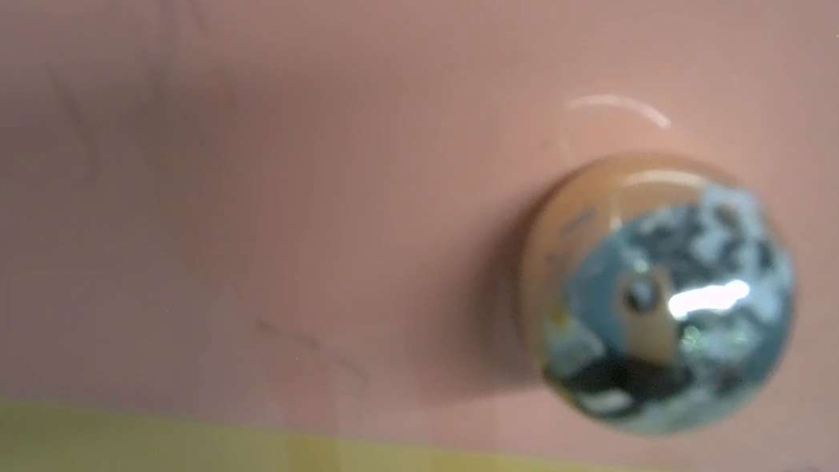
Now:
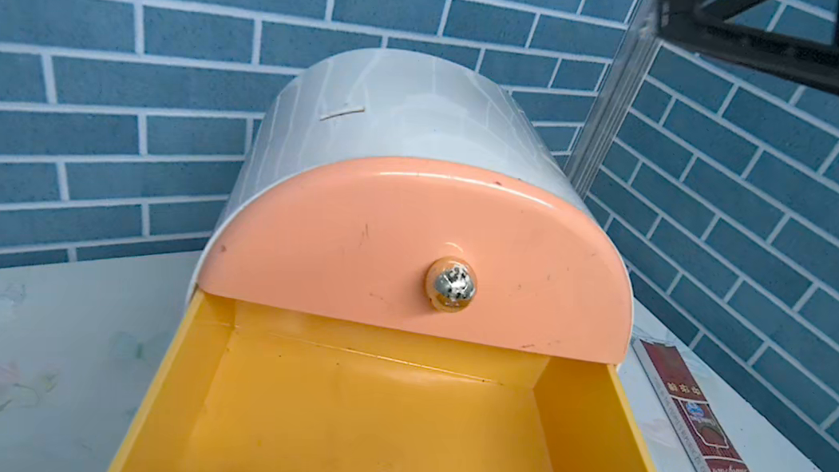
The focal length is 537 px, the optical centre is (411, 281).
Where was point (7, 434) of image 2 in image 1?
out of view
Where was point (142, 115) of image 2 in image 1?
out of view
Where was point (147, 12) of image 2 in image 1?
out of view
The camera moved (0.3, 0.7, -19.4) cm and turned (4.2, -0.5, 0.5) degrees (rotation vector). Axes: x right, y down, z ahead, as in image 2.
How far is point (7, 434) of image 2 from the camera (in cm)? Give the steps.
In image 1: out of view, so can't triangulate
Estimated depth ≈ 35.2 cm
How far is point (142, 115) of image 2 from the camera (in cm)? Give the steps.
In image 1: out of view, so can't triangulate
Estimated depth ≈ 45.5 cm
